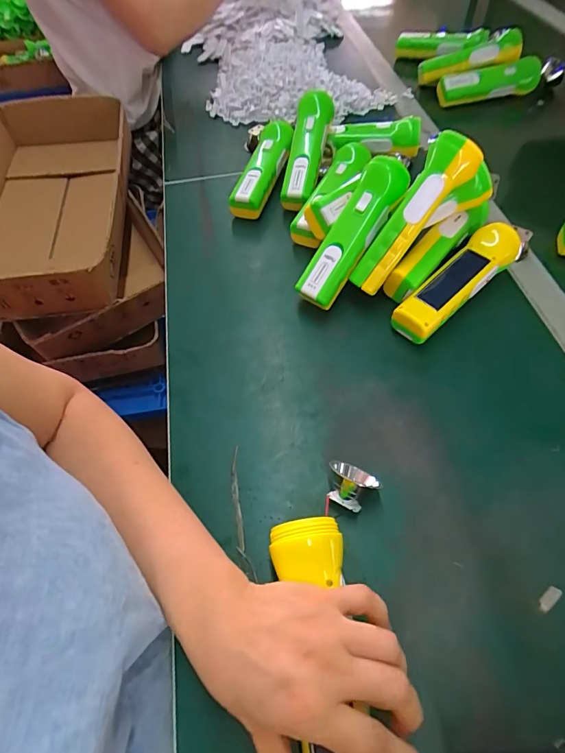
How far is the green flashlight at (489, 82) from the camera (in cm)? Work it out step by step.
Edges: (437, 96), (542, 72)
Actual span ≈ 18.6 cm
Apparent span = √((542 − 437)² + (96 − 72)²) = 108 px
Focal length ≈ 400 px
Depth = focal length × actual span ÷ apparent span = 400 × 18.6 ÷ 108 = 68.9 cm
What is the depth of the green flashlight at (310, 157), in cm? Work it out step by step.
Edges: (320, 89), (296, 211)
Actual span ≈ 16.6 cm
Apparent span = √((320 − 296)² + (211 − 89)²) = 124 px
Depth = focal length × actual span ÷ apparent span = 400 × 16.6 ÷ 124 = 53.5 cm
